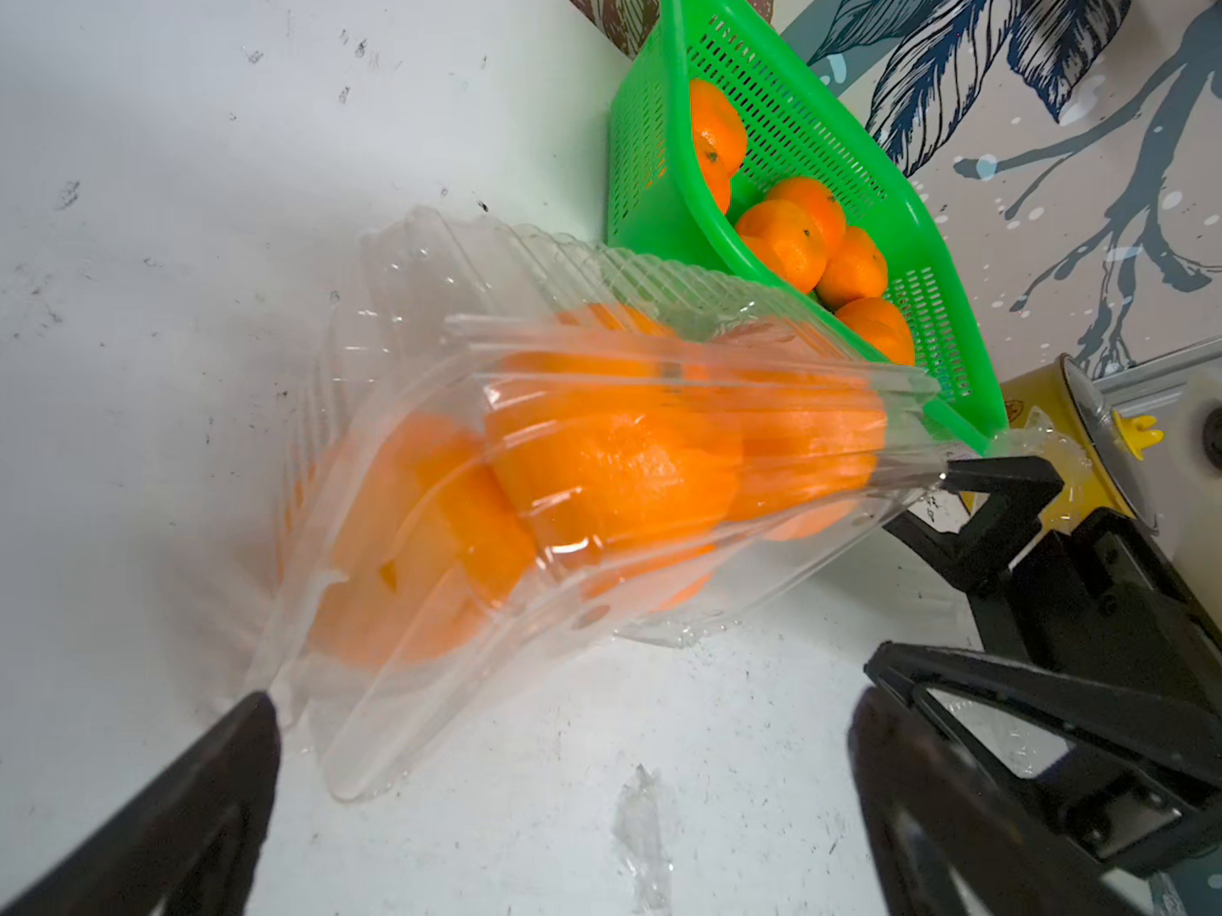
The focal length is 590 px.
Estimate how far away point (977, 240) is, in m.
0.65
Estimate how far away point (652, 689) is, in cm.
27.2
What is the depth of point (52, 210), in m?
0.19
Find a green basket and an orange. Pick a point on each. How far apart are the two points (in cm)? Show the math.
Green basket: pixel (711, 41), depth ≈ 44.2 cm
Orange: pixel (774, 222), depth ≈ 43.1 cm
Offset in the image plane ≈ 13.8 cm
Depth offset = 44.2 - 43.1 = 1.1 cm
Straight-line distance = √(offset in the image plane² + depth offset²) = √(13.8² + 1.1²) = 13.8 cm
